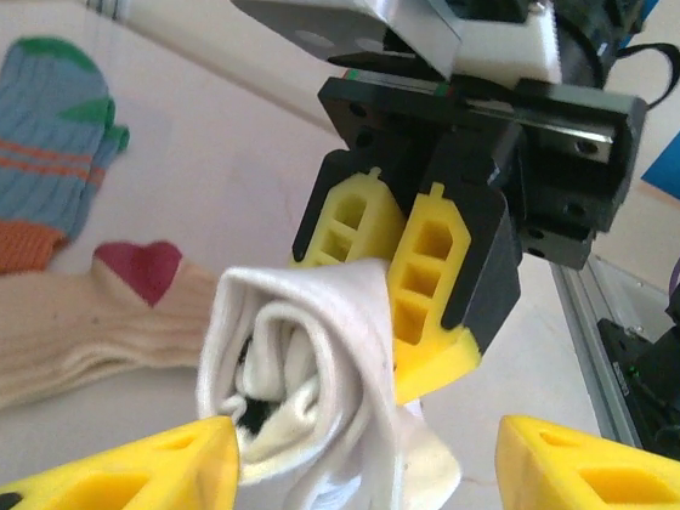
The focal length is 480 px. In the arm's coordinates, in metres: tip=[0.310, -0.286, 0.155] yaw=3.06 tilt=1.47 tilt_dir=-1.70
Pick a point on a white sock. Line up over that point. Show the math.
White sock: pixel (309, 398)
Spot straight below the gripper: (336, 487)
Gap right in the picture ≈ -0.012 m
Gap up in the picture ≈ 0.005 m
Picture right, in the arm's axes = (cos(yaw), sin(yaw)) = (cos(3.06), sin(3.06)) = (-0.997, 0.082)
Picture up, in the arm's axes = (-sin(yaw), cos(yaw)) = (-0.082, -0.997)
Move = gap right · picture right + gap up · picture up = -0.012 · (-0.997, 0.082) + 0.005 · (-0.082, -0.997) = (0.012, -0.006) m
New position = tip + move = (0.310, -0.286) + (0.012, -0.006) = (0.322, -0.292) m
Length of the move = √(0.012² + (-0.006)²) = 0.013 m
Already lined up (within 0.02 m)? 0.013 < 0.02, so yes
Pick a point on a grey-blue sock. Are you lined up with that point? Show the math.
Grey-blue sock: pixel (30, 145)
Spot straight below the gripper: (336, 487)
Gap right in the picture ≈ -0.205 m
Gap up in the picture ≈ 0.261 m
Picture right, in the arm's axes = (cos(yaw), sin(yaw)) = (cos(3.06), sin(3.06)) = (-0.997, 0.082)
Picture up, in the arm's axes = (-sin(yaw), cos(yaw)) = (-0.082, -0.997)
Move = gap right · picture right + gap up · picture up = -0.205 · (-0.997, 0.082) + 0.261 · (-0.082, -0.997) = (0.183, -0.277) m
New position = tip + move = (0.310, -0.286) + (0.183, -0.277) = (0.493, -0.563) m
Length of the move = √(0.183² + (-0.277)²) = 0.332 m
Lined up (within 0.02 m)? 0.332 ≥ 0.02, so no
